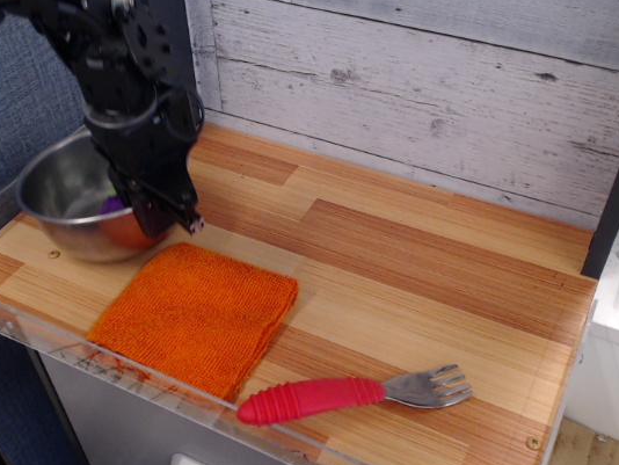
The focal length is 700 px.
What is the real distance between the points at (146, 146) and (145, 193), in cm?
3.4
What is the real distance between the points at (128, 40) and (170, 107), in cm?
6.6
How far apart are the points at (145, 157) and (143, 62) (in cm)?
6.8
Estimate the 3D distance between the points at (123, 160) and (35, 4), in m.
0.133
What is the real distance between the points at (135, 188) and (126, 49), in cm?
11.4
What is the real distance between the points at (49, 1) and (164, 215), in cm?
19.4
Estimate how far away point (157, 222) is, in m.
0.453
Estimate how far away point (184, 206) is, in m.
0.397
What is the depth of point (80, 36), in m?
0.366
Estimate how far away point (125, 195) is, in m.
0.445
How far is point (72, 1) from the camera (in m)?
0.287
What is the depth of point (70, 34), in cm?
35.7
